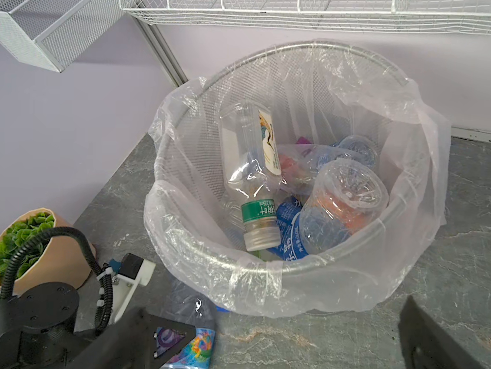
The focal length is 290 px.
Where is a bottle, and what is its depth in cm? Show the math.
Position in the image: (247, 132)
Edges: (246, 103), (258, 249)
Span in the image = √((258 - 246)² + (249 - 103)²) = 146 px
True span ≈ 16.8 cm
Distance = focal length · true span / span in the image = 290 · 16.8 / 146 = 33.4 cm
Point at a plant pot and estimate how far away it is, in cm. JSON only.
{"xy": [61, 264], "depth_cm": 52.2}
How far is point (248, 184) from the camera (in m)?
0.34
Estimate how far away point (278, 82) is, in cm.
38.5
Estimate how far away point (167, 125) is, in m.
0.33
